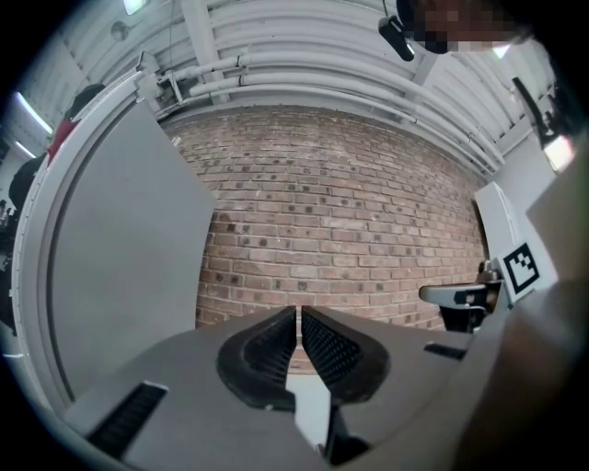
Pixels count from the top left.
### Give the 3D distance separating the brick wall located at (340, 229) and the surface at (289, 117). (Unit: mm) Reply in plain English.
The surface at (289, 117) lies at a distance from the brick wall located at (340, 229) of about 955 millimeters.

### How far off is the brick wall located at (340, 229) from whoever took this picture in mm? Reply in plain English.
The brick wall located at (340, 229) appears at a camera distance of 630 millimeters.

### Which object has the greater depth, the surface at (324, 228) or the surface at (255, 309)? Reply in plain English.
Given the surface at (324, 228) and the surface at (255, 309), the farther one from the lens is the surface at (324, 228).

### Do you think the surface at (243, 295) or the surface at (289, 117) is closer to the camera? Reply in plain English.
Out of the surface at (243, 295) and the surface at (289, 117), closest to the camera is the surface at (243, 295).

